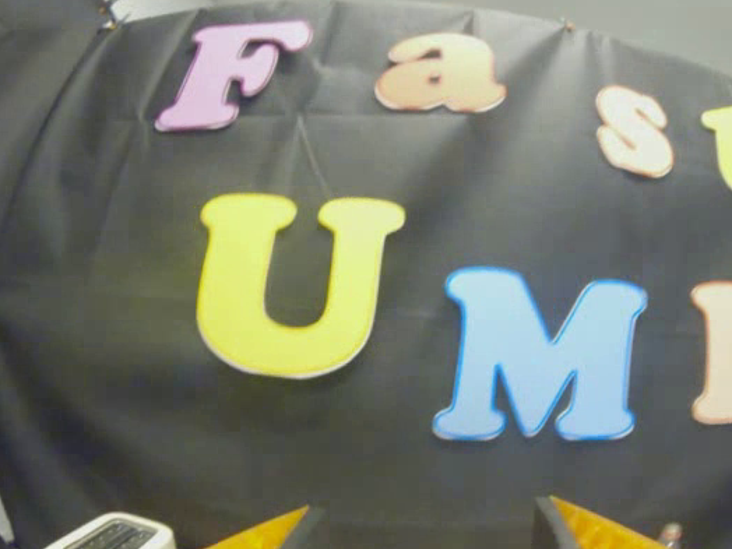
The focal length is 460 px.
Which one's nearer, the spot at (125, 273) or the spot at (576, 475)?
the spot at (576, 475)
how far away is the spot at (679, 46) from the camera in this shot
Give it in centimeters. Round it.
roughly 132 cm
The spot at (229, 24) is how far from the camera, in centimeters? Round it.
roughly 95 cm
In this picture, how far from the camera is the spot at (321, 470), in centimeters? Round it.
roughly 72 cm
